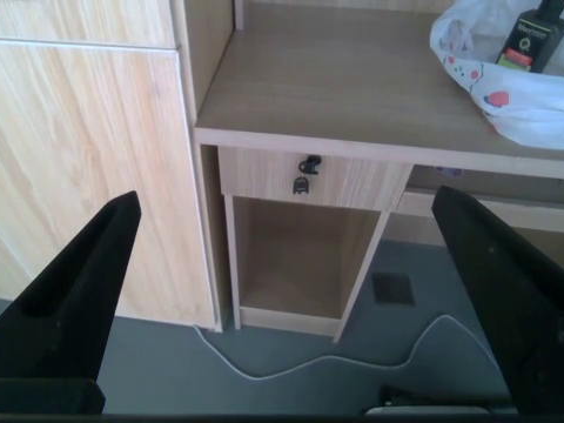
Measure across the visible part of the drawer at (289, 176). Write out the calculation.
Physical size: about 28.9 cm
Edge pixels: (220, 170), (403, 188)
Size in the image = sqrt((403 - 220)^2 + (188 - 170)^2) = 184 px
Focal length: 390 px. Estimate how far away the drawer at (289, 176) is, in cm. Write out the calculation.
Distance = focal length * physical size / size in the image = 390 * 28.9 / 184 = 61.3 cm
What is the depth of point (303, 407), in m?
0.99
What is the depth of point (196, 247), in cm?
78.0
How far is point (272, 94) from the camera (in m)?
0.61
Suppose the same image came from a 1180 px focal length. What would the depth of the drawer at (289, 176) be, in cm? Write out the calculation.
Distance = focal length * physical size / size in the image = 1180 * 28.9 / 184 = 185.3 cm
